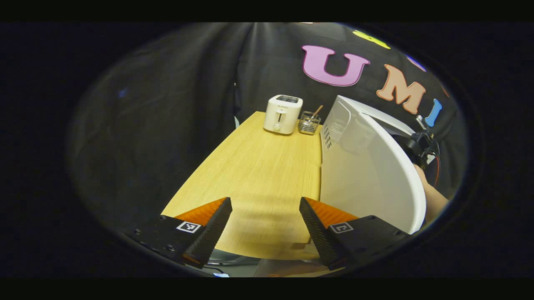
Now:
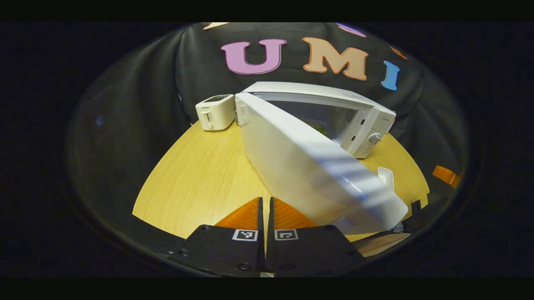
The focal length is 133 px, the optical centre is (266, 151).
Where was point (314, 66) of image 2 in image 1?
[385, 93]
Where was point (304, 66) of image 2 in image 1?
[377, 91]
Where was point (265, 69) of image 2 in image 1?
[341, 83]
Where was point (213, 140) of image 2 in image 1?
[281, 145]
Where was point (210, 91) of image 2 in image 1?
[274, 87]
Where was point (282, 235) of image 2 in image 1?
on the gripper
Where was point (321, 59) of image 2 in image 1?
[392, 88]
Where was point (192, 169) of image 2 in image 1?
[263, 177]
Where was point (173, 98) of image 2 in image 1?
[229, 84]
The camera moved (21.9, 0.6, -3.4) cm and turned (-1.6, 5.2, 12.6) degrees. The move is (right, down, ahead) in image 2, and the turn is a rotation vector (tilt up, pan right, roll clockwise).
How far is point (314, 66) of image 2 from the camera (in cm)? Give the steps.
Match in image 1: (385, 93)
Lens distortion: too large to triangulate
Depth by eye ≈ 46.3 cm
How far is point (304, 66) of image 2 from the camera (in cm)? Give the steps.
Match in image 1: (377, 91)
Lens distortion: too large to triangulate
Depth by eye ≈ 47.4 cm
